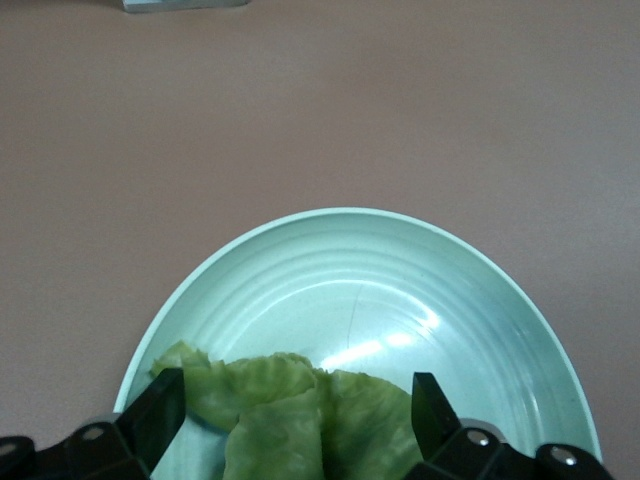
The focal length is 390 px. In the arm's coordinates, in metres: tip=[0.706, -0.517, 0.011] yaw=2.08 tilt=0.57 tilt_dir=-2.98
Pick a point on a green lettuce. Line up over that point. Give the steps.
Green lettuce: pixel (300, 420)
Spot straight below the gripper: (298, 390)
Gap right in the picture ≈ -0.001 m
Gap up in the picture ≈ -0.012 m
Picture right, in the arm's axes = (cos(yaw), sin(yaw)) = (cos(2.08), sin(2.08)) = (-0.487, 0.873)
Picture up, in the arm's axes = (-sin(yaw), cos(yaw)) = (-0.873, -0.487)
Move = gap right · picture right + gap up · picture up = -0.001 · (-0.487, 0.873) + (-0.012) · (-0.873, -0.487) = (0.011, 0.005) m
Goal = tip + move = (0.706, -0.517) + (0.011, 0.005) = (0.717, -0.512) m
Length of the move = √(0.011² + 0.005²) = 0.012 m
Lined up to begin with (within 0.02 m)? 0.012 < 0.02, so yes
